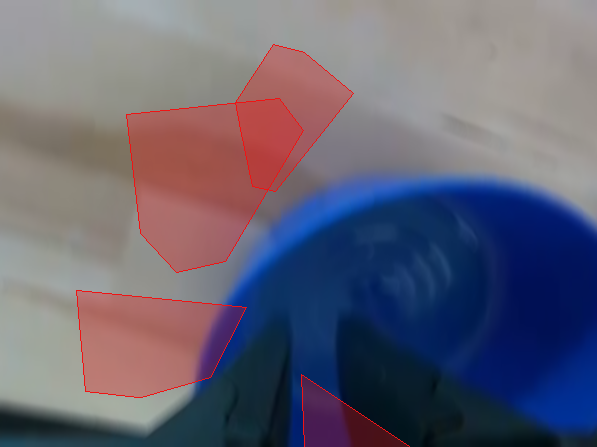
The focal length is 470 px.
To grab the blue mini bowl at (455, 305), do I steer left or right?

Right.

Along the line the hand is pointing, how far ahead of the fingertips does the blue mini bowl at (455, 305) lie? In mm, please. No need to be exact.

About 47 mm.

